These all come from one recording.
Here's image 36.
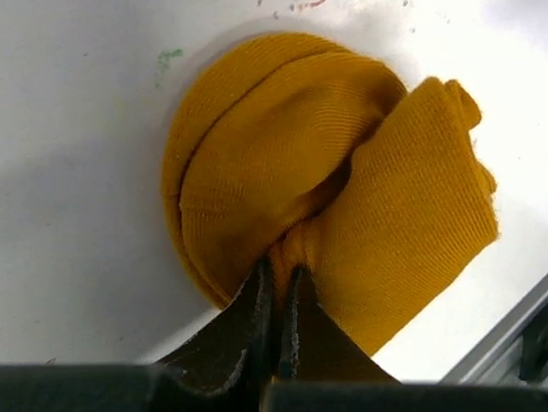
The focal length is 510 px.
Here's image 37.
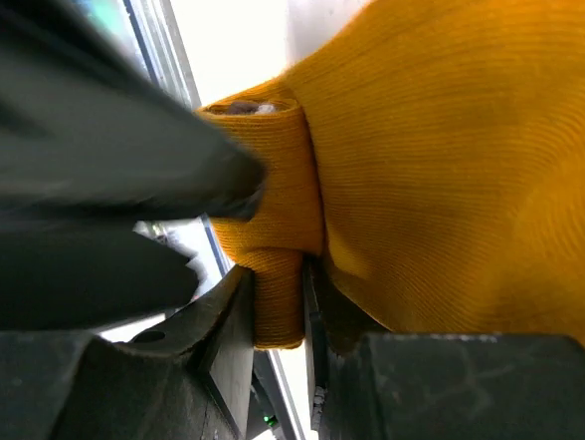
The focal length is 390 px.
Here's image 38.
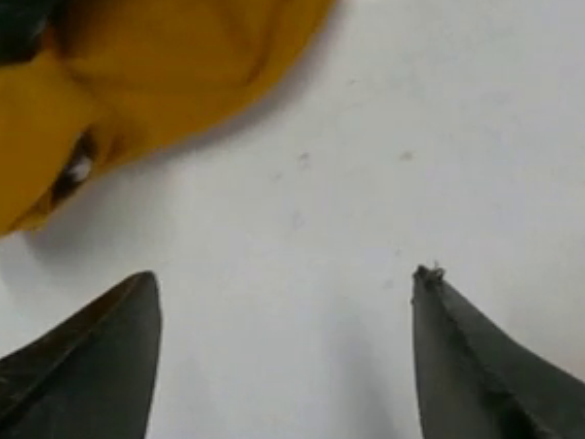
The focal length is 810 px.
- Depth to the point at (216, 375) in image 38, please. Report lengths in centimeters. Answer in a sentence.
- From the look of it, the point at (216, 375) in image 38 is 25.5 cm from the camera.
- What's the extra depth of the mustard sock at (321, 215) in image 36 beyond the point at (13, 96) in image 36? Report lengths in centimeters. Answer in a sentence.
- Seen from the camera, the mustard sock at (321, 215) in image 36 lies further off than the point at (13, 96) in image 36 by about 3.9 cm.
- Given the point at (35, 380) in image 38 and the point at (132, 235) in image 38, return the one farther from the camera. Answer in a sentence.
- Seen from the camera, of the point at (35, 380) in image 38 and the point at (132, 235) in image 38 the further one is the point at (132, 235) in image 38.
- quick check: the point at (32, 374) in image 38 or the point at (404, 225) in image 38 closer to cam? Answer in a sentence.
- For the point at (32, 374) in image 38 versus the point at (404, 225) in image 38, closer to the camera is the point at (32, 374) in image 38.
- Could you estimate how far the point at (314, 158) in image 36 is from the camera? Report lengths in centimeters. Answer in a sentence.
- The point at (314, 158) in image 36 sits 13.3 cm from the camera.
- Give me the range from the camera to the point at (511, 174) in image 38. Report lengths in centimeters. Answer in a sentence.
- Measured from the camera, the point at (511, 174) in image 38 is 24.8 cm away.
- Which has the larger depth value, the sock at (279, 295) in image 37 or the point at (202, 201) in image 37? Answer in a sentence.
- When the sock at (279, 295) in image 37 and the point at (202, 201) in image 37 are compared by camera distance, the farther is the sock at (279, 295) in image 37.
